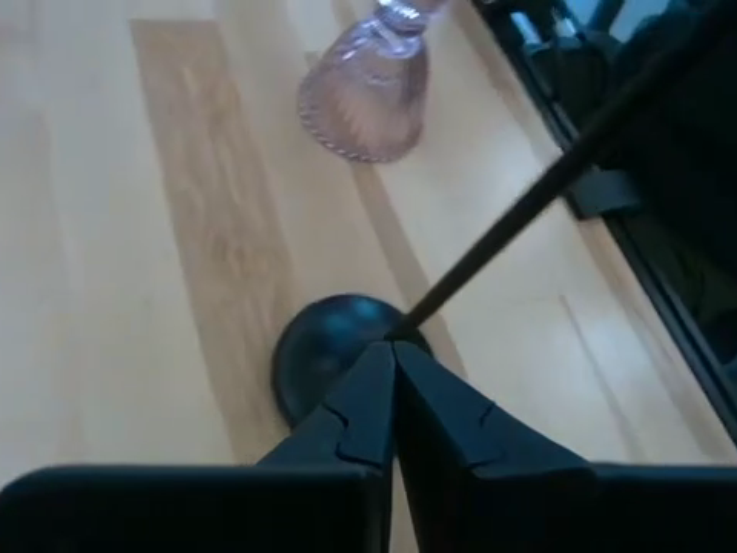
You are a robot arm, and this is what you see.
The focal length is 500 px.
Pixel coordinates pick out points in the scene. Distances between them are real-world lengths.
Please compute the straight-line distance between the point at column 79, row 122 and the point at column 261, row 377. Tell me briefly.
Answer:
Approximately 5.8 in.
Which is the far one, the point at column 79, row 122 or the point at column 137, row 340? Tell me briefly.
Answer:
the point at column 79, row 122
So how far away from us is the point at column 261, row 377 in this picture? Answer in a sentence.
Answer:
Its depth is about 7.8 in.
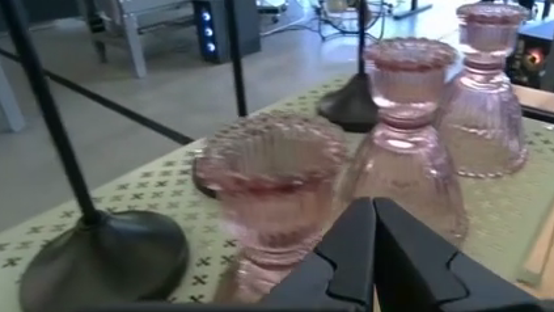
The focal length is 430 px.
Please compute the straight-line distance between the point at column 404, row 231 and the point at column 397, row 116. Tell me briefly.
Answer:
Approximately 4.2 in.
Which is the far one, the point at column 80, row 139 or the point at column 76, row 89? Tell me briefly.
Answer:
the point at column 76, row 89
So how far away from us is the point at column 508, row 201 in this picture? Answer in a sentence.
Answer:
Its depth is about 8.7 in.
